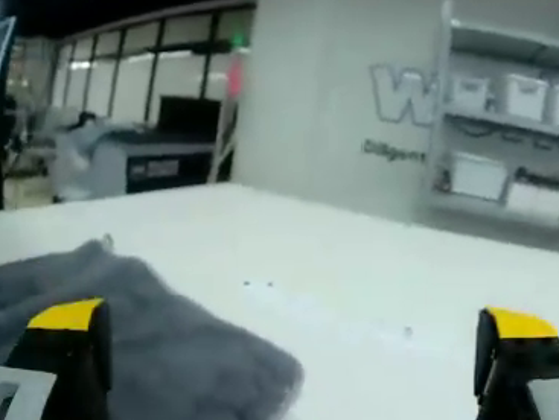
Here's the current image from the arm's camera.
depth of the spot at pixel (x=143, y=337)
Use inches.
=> 11.0 in
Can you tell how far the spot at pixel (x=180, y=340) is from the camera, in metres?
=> 0.289 m
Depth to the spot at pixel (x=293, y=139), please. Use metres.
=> 2.657 m
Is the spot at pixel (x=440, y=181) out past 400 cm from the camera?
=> nope
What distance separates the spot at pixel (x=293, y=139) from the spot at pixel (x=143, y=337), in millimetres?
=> 2495 mm
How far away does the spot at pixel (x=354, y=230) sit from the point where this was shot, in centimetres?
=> 79.0 cm
